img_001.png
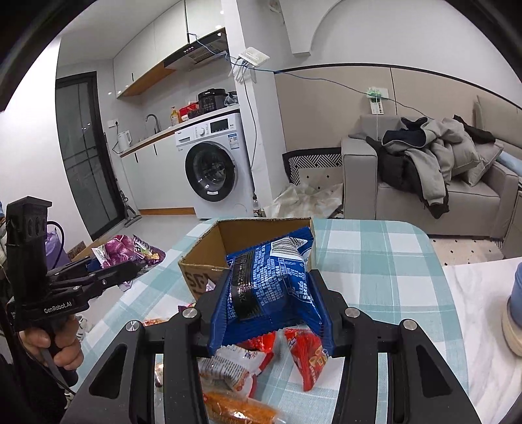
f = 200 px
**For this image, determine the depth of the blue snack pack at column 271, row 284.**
0.10 metres

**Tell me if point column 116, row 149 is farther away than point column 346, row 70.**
yep

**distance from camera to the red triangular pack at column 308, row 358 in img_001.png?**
0.21 metres

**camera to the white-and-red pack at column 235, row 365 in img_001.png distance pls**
0.22 metres

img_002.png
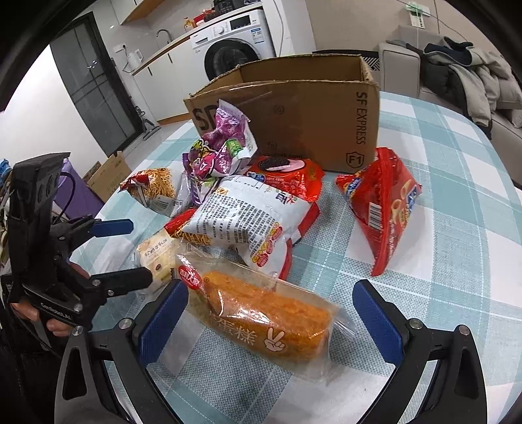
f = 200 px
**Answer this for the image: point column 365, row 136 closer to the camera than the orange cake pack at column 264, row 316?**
nope

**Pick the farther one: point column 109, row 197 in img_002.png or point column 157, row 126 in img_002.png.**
point column 157, row 126 in img_002.png

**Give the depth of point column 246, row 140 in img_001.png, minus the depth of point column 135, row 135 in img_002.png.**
-0.52 metres

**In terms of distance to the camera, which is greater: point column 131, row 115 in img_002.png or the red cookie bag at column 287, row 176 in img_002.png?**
point column 131, row 115 in img_002.png

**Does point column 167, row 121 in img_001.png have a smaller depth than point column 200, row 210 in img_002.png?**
nope

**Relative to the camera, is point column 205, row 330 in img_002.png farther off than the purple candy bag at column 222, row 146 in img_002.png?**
nope

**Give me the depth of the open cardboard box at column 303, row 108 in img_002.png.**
0.17 metres

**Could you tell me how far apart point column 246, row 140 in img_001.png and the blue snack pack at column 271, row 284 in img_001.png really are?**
1.81 metres

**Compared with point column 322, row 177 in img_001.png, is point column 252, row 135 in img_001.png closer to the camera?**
yep

